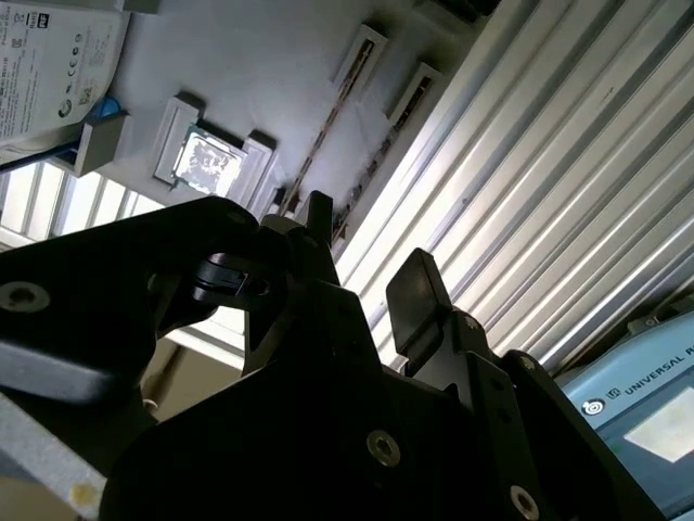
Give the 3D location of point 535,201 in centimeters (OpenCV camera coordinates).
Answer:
(12.7, -3.9, 28.7)

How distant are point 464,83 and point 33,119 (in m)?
0.226

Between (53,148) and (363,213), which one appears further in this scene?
(363,213)

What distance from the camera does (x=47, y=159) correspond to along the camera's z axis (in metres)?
0.230

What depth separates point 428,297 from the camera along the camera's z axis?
13.0cm

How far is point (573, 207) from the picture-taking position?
0.947 feet

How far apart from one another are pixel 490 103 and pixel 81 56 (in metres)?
0.223

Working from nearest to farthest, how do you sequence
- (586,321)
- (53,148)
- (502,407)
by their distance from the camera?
(502,407)
(53,148)
(586,321)

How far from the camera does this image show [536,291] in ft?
1.054

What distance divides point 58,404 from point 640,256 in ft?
1.156

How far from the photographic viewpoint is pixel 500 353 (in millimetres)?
349

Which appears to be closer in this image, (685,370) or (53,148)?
(53,148)

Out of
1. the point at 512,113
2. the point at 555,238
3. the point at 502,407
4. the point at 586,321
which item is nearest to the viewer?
the point at 502,407

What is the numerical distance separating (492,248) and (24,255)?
0.928ft

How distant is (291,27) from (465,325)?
197mm

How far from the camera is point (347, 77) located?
0.240 meters

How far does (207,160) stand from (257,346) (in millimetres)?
186

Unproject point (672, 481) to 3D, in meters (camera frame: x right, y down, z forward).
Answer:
(0.288, 0.195, 0.375)

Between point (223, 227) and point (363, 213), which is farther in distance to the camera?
point (363, 213)

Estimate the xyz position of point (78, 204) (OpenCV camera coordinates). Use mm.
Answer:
(-186, -38, 296)

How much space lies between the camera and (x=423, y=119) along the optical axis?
0.853 feet

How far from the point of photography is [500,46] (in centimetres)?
24.3

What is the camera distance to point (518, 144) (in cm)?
27.0
